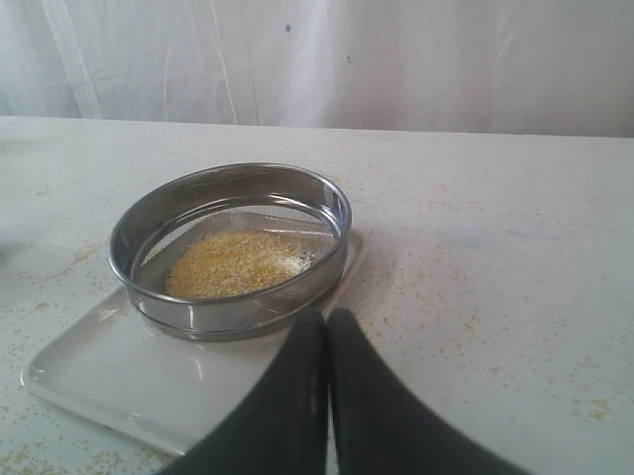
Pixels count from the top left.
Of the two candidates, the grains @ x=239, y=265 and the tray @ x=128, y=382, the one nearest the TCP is the tray.
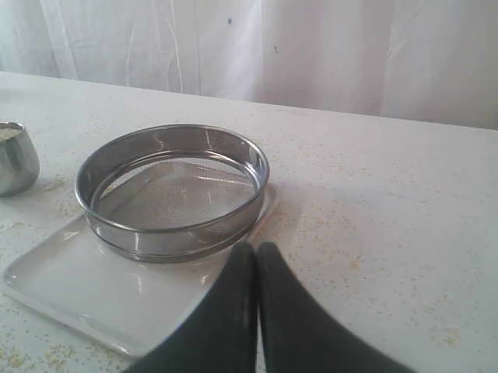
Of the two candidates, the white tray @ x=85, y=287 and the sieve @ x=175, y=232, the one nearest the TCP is the sieve.
